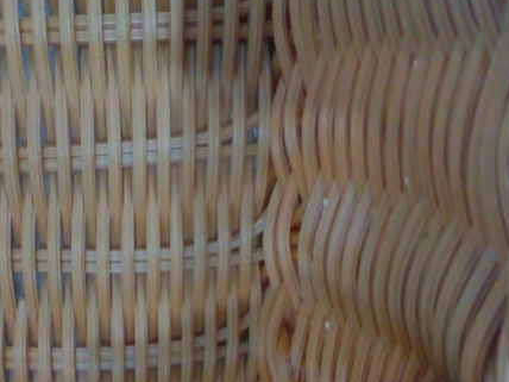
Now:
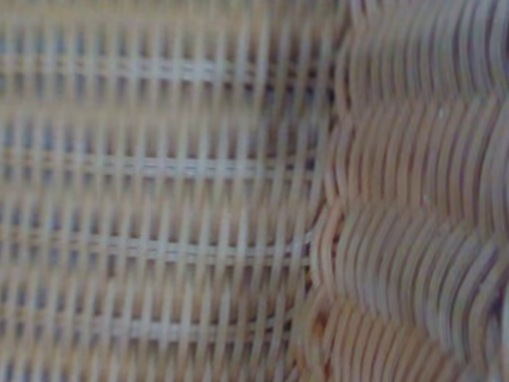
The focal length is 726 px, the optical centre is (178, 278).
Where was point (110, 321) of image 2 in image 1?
[25, 350]
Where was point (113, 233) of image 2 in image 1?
[9, 241]
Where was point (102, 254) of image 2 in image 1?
[1, 268]
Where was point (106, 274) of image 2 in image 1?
[10, 293]
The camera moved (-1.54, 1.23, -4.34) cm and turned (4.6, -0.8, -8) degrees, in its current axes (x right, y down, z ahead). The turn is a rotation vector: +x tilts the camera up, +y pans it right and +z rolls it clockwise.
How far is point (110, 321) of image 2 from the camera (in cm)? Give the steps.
In image 1: (25, 350)
Lens distortion: small
Corrected for the turn = (25, 350) rotated by (-4.6, 0.8, 8) degrees = (21, 387)
Parallax in x = 21 - 110 = -89 px
Pixels from centre = 21 - 178 = -157 px
Depth = (focal length * move right - pixels from centre * move ahead) / parallax = (726 * (-1.54) - (-157) * (-4.34)) / (-89) = (-1118.04 - 681.38) / (-89) = -1799.42 / (-89) = 20.2 cm
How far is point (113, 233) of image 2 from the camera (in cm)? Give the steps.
In image 1: (9, 241)
Lens distortion: small
Corrected for the turn = (9, 241) rotated by (-4.6, 0.8, 8) degrees = (23, 277)
Parallax in x = 23 - 113 = -90 px
Pixels from centre = 23 - 178 = -155 px
Depth = (focal length * move right - pixels from centre * move ahead) / parallax = (726 * (-1.54) - (-155) * (-4.34)) / (-90) = (-1118.04 - 672.7) / (-90) = -1790.74 / (-90) = 19.9 cm
